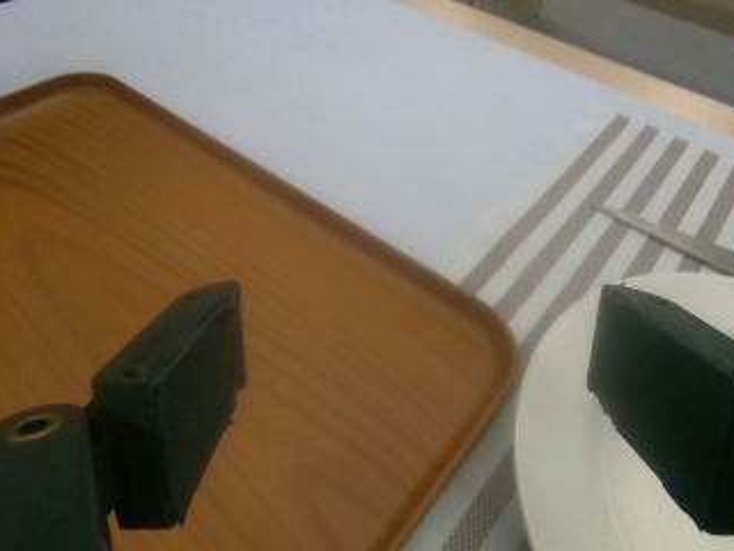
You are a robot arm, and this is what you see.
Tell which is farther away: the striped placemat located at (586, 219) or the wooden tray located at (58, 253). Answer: striped placemat
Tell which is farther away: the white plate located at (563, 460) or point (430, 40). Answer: point (430, 40)
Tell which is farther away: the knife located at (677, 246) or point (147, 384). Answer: knife located at (677, 246)
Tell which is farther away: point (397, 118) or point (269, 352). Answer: point (397, 118)
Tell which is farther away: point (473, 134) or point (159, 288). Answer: point (473, 134)
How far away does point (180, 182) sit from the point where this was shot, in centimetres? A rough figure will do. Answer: 32
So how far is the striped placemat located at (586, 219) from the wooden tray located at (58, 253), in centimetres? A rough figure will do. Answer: 31
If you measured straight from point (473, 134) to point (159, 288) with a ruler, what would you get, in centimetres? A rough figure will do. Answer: 25
